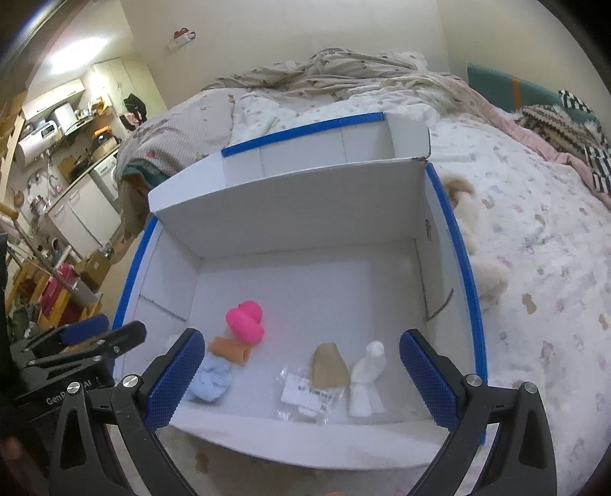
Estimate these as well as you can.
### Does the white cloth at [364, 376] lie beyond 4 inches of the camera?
yes

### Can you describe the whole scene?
An open white box with blue edging sits on a bed with patterned bedding, and it holds a bright pink object, some bunched-up fabric items and a clear plastic packet. Two dark gripper fingers with blue pads reach in from the bottom of the view. A kitchen area with white cabinets and a counter is visible in the background on the left.

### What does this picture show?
A gripper with blue pads is held over an open white box containing a few small items, set on a bed.

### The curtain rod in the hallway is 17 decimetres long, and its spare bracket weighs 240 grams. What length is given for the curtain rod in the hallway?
The curtain rod is 17 decimetres long.

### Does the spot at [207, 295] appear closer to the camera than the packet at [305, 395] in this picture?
no

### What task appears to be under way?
Picking up or sorting small items in a box

